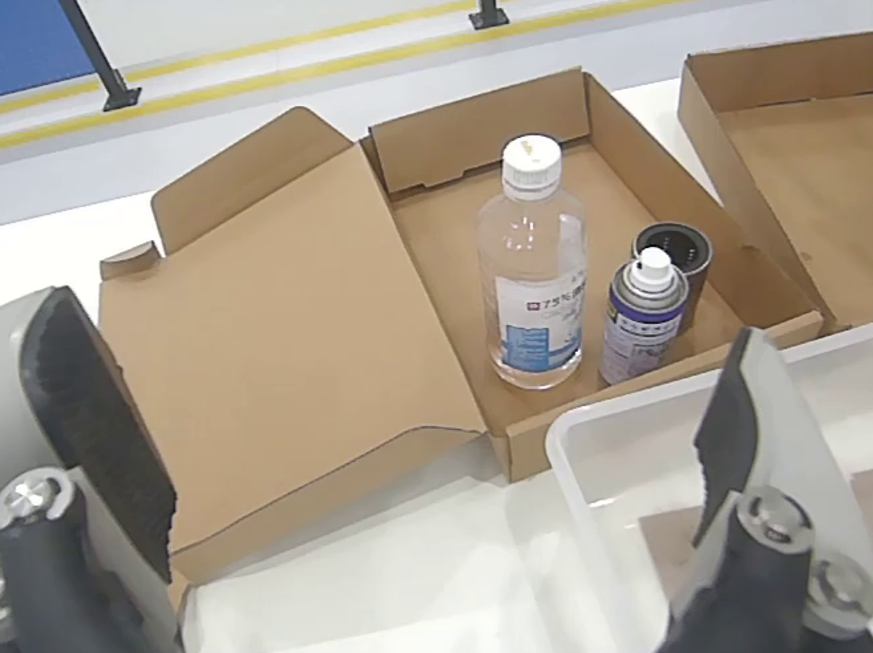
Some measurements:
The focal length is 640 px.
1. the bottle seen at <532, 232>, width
About 6.0 centimetres
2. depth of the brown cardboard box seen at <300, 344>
About 45.2 centimetres
